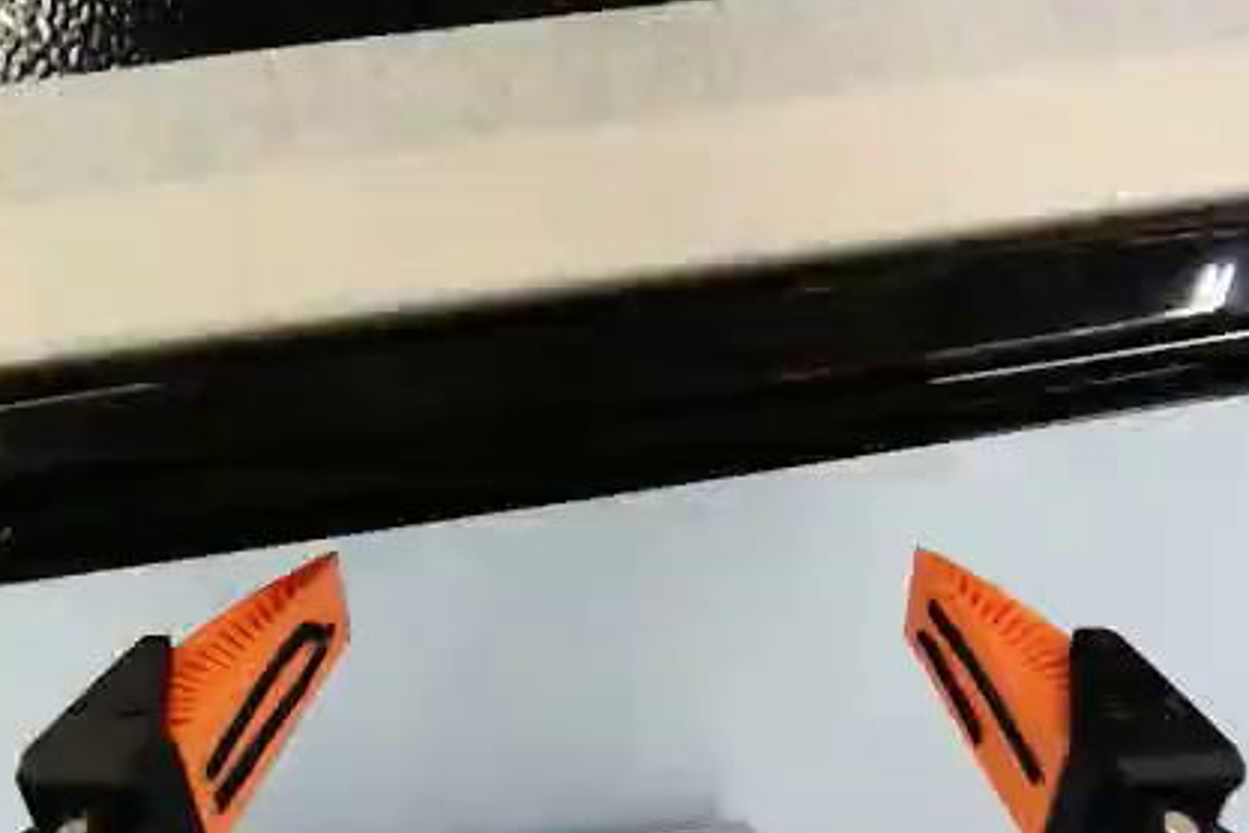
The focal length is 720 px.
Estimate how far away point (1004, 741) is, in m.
0.135
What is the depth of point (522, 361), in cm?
13.8
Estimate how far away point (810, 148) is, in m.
0.135
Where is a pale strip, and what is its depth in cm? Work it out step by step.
Pixel: (94, 217)
Opposite edges: (607, 15), (644, 277)
Size in pixels = √((644 − 607)² + (277 − 15)²) = 265 px
Real size ≈ 5.0 cm
Distance from the camera = focal length × real size ÷ size in pixels = 720 × 5.0 ÷ 265 = 13.6 cm
